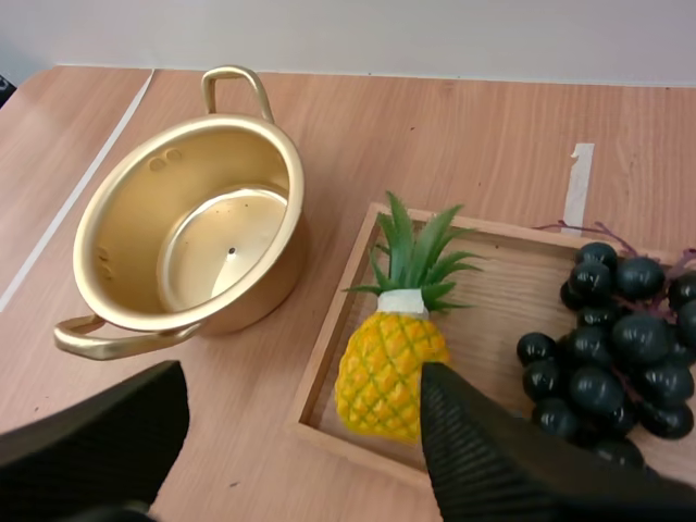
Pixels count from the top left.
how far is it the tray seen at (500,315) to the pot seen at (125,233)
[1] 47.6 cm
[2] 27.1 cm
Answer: 2
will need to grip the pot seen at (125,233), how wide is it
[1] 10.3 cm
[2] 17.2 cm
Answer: 2
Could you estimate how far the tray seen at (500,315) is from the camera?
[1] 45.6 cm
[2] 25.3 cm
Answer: 2
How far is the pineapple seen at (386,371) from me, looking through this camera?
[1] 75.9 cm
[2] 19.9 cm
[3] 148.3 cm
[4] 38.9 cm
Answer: 2
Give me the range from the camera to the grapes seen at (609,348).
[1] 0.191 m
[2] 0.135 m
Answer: 1
